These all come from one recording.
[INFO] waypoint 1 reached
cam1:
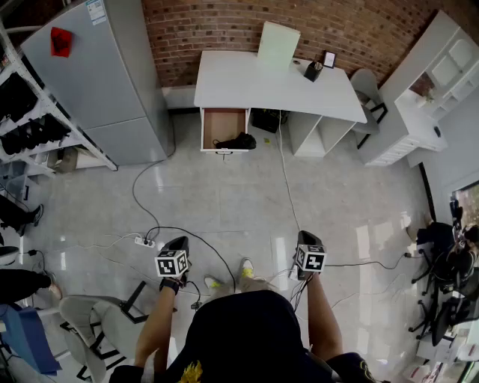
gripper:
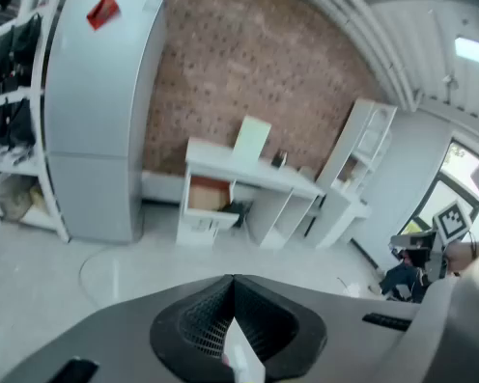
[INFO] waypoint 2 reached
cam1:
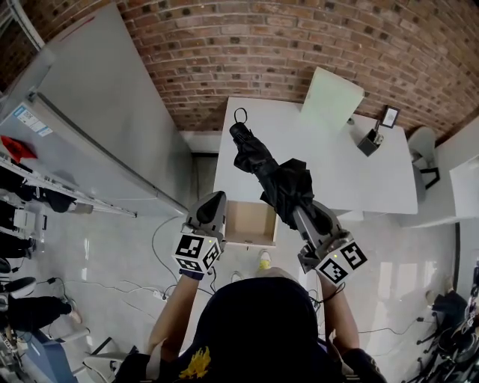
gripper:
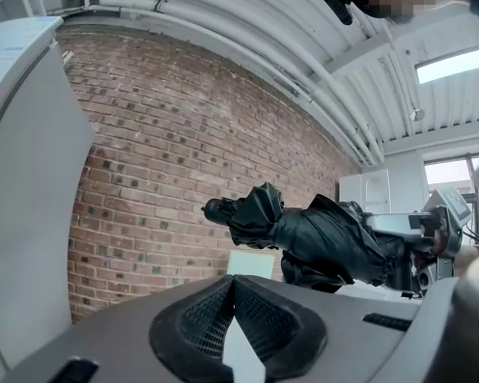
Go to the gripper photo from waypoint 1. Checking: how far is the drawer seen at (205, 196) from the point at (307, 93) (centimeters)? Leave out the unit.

148

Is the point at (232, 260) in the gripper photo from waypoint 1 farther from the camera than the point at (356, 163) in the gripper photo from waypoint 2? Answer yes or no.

No.

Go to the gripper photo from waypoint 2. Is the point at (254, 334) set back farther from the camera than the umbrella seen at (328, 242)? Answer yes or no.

No.

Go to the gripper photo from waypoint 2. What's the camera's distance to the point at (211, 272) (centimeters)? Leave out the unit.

74

